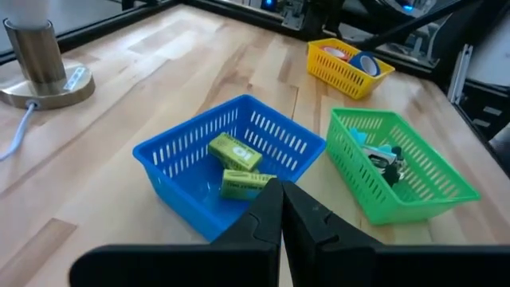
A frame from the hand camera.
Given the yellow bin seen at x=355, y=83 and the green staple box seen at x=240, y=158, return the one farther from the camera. The yellow bin
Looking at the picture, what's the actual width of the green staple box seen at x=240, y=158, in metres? Around 0.031 m
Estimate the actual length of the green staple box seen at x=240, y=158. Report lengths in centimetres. Around 5.4 cm
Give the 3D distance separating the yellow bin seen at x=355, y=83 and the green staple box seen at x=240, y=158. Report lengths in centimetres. Around 32.2 cm
